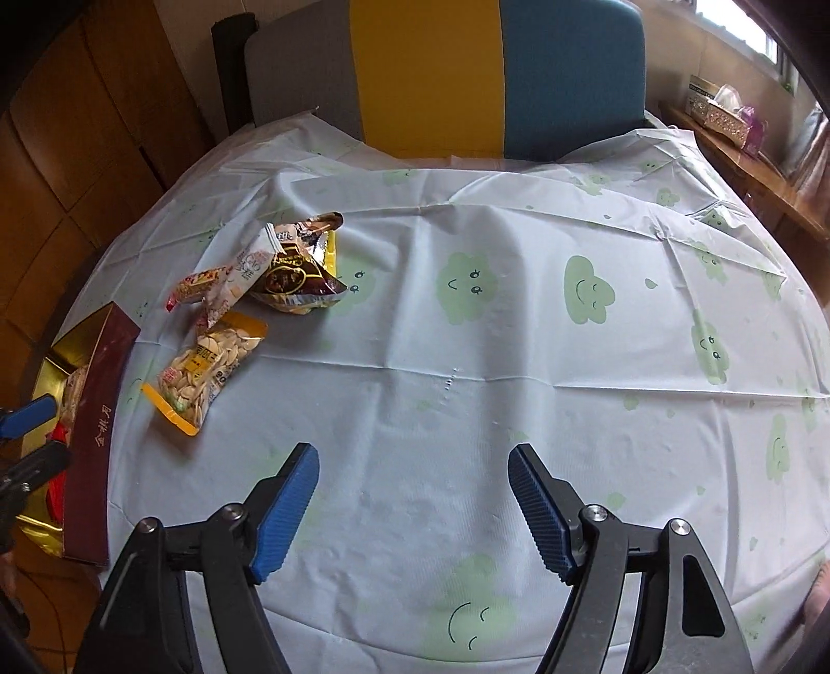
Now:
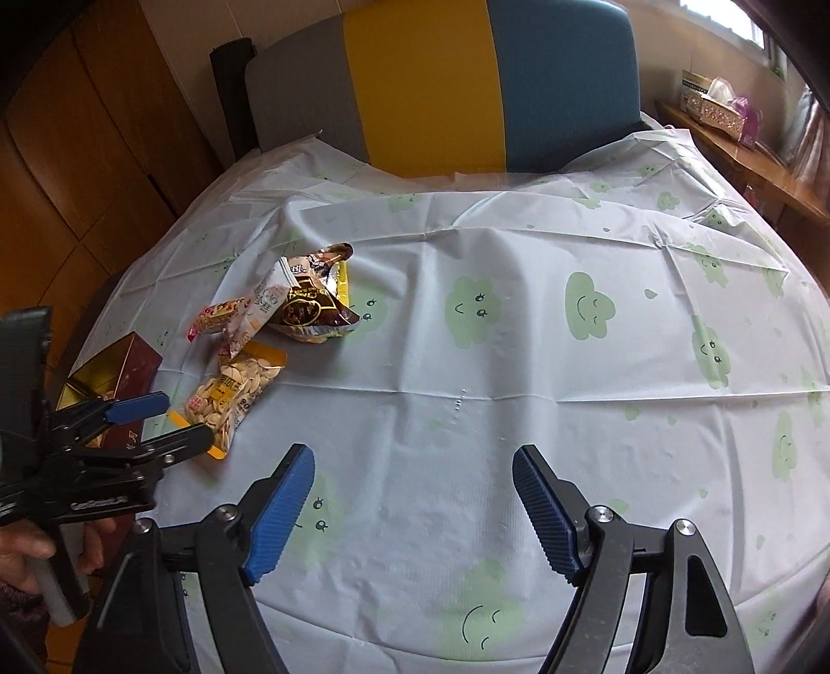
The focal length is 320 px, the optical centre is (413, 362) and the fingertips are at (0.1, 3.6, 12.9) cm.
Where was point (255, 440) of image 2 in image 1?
[231, 416]
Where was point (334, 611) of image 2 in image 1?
[309, 603]
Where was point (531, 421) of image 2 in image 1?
[526, 405]
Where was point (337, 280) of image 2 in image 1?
[325, 250]
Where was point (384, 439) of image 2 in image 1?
[368, 419]
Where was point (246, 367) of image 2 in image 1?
[223, 337]
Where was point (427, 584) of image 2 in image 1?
[410, 578]
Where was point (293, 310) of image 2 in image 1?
[277, 278]
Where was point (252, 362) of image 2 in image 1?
[231, 333]
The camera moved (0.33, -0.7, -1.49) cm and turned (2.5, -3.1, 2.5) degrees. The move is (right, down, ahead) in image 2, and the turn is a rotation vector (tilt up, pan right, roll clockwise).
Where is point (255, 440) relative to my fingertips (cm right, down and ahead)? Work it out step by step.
In image 1: (231, 416)
Lens distortion: too large to triangulate
Depth by eye: about 21.5 cm
Right of the camera: about -11.9 cm
Down from the camera: about 5.9 cm
From the fingertips = (right, down, depth) - fingertips = (-11.9, 5.9, 21.5) - (0.1, 3.6, 12.9) = (-12.0, 2.3, 8.6) cm
Between the fingers? no
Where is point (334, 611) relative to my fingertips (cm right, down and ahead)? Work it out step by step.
In image 1: (309, 603)
Lens distortion: too large to triangulate
Depth by eye: about 14.4 cm
Right of the camera: about -4.7 cm
Down from the camera: about 14.9 cm
From the fingertips = (right, down, depth) - fingertips = (-4.7, 14.9, 14.4) - (0.1, 3.6, 12.9) = (-4.8, 11.3, 1.5) cm
Between the fingers? no
